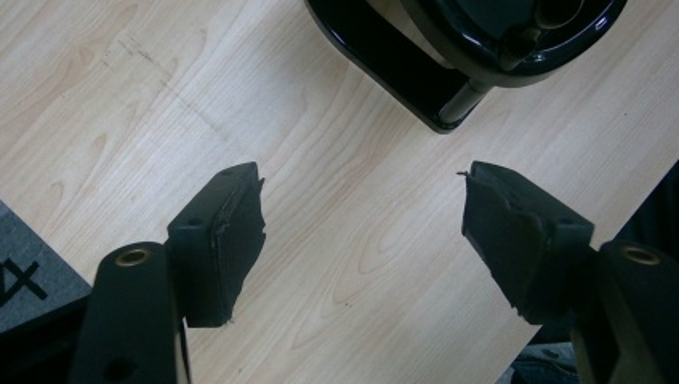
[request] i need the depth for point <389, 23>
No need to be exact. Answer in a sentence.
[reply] Point <389, 23> is at a depth of 28cm.
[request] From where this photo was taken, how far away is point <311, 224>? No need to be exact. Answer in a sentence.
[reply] From the viewpoint of this photo, point <311, 224> is 27cm away.
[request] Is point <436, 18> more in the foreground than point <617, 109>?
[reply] Yes.
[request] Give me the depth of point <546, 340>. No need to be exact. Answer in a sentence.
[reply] The depth at point <546, 340> is 36cm.
